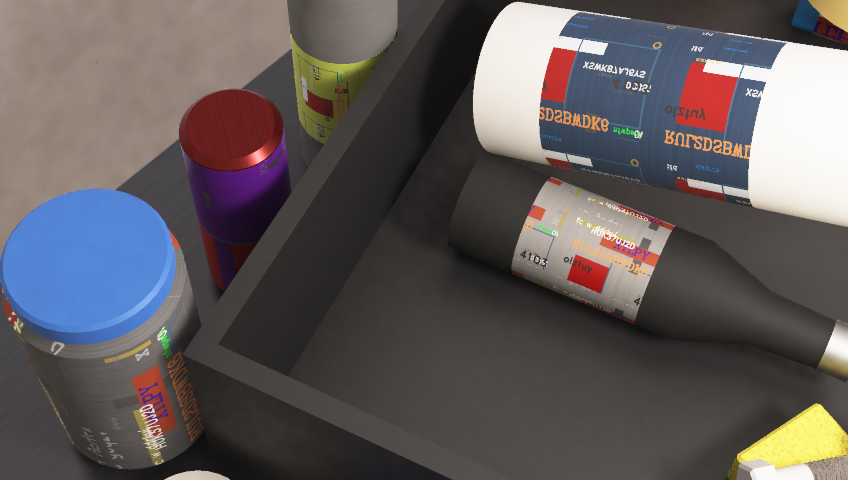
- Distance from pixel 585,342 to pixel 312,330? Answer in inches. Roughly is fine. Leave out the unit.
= 6
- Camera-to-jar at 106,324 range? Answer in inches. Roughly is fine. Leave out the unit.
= 22
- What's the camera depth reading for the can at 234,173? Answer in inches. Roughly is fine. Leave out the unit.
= 25
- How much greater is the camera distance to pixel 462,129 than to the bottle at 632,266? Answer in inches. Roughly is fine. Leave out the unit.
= 5
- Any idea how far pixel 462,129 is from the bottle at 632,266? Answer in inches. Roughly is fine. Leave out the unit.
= 7
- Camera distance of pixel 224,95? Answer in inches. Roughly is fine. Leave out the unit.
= 26
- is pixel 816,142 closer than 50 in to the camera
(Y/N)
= Y
